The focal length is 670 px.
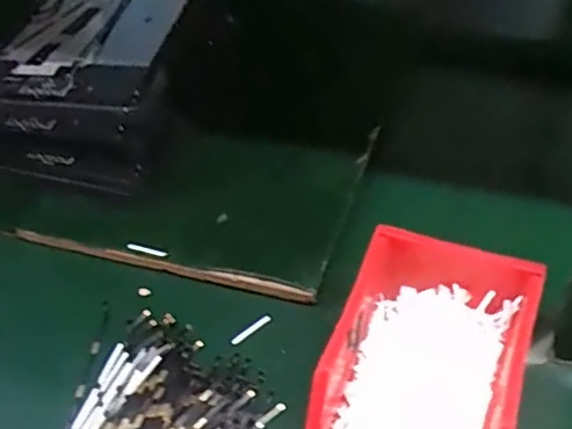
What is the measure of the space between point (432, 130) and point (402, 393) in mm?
306

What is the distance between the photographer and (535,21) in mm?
952

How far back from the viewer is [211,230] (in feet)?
1.704

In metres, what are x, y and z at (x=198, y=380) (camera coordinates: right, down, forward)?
(-0.057, 0.110, 0.428)

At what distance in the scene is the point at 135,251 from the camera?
0.497 meters

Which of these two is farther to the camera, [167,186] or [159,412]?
[167,186]

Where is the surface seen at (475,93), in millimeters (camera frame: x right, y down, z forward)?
(174, -108, 637)

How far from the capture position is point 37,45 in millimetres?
575

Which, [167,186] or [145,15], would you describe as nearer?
[167,186]

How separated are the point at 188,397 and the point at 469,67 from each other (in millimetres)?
403

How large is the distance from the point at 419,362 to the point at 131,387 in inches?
7.34

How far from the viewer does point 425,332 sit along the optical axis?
420 millimetres

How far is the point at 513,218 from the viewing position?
50.6 centimetres

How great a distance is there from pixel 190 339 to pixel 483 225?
9.21 inches

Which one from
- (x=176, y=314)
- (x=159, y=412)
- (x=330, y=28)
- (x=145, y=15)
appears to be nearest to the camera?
(x=159, y=412)

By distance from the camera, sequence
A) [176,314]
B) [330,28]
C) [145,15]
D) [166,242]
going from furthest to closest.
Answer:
[330,28], [145,15], [166,242], [176,314]

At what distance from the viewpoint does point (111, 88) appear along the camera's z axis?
20.50 inches

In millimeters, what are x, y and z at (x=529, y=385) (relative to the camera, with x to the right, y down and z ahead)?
(155, 109, 411)

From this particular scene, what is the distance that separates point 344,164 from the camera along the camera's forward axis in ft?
1.821

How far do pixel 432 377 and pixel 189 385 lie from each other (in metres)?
0.155

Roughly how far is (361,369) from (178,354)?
124 mm

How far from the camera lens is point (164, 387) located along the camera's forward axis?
424mm

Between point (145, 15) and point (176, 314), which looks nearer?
point (176, 314)
